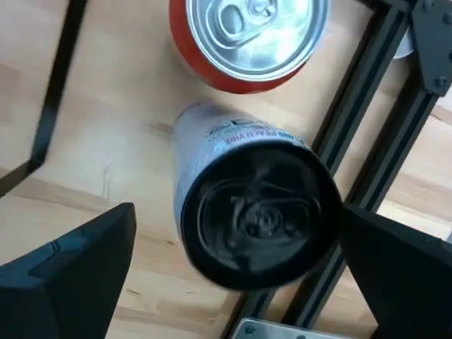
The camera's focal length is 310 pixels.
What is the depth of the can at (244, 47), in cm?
12.4
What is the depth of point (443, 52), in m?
0.23
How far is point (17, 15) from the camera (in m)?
0.21
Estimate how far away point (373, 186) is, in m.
0.26
